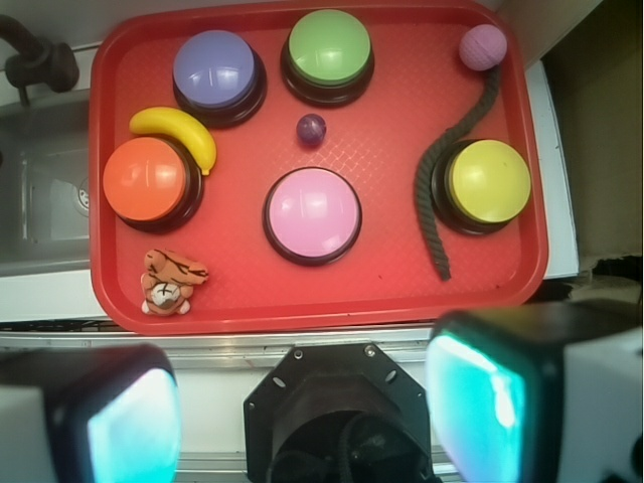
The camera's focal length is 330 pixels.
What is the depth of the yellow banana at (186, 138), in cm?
29.2
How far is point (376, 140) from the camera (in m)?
0.305
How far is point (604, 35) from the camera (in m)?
0.254
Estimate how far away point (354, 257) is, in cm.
29.9
